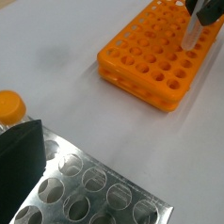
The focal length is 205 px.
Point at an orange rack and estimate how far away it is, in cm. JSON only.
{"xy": [156, 66], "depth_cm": 27.0}
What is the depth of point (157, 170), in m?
0.247
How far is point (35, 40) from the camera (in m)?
0.340
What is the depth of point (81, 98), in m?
0.290
